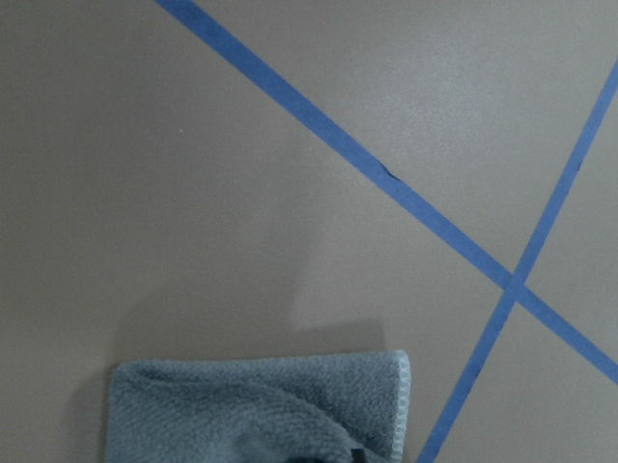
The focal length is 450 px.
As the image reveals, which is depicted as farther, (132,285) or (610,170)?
(610,170)

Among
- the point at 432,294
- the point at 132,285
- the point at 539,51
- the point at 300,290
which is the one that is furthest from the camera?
the point at 539,51

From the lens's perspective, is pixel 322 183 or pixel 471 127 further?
pixel 471 127

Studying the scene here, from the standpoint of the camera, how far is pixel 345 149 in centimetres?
20.3

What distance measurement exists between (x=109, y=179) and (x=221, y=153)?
44 millimetres

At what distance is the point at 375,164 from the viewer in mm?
208

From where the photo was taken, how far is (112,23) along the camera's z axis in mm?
168

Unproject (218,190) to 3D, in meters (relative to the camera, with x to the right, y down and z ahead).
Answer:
(-0.037, -0.018, 0.182)

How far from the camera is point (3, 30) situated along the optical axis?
6.12 inches

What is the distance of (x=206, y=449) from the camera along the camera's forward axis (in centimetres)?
16.6

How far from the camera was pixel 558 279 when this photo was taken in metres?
0.251

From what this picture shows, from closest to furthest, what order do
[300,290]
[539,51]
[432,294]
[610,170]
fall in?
[300,290]
[432,294]
[539,51]
[610,170]

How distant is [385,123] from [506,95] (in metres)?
0.077

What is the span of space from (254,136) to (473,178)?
0.116 meters

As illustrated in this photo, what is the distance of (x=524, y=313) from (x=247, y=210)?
6.37 inches

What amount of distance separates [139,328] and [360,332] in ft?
0.313

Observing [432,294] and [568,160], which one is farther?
[568,160]

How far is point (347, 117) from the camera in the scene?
20.3 cm

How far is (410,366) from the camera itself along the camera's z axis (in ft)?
0.709

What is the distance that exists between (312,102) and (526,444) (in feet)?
0.701

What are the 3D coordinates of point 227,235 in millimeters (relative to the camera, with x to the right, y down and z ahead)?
(-33, 1, 184)

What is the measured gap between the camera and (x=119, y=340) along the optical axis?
0.554ft

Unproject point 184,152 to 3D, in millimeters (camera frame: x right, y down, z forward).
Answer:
(-49, -32, 178)
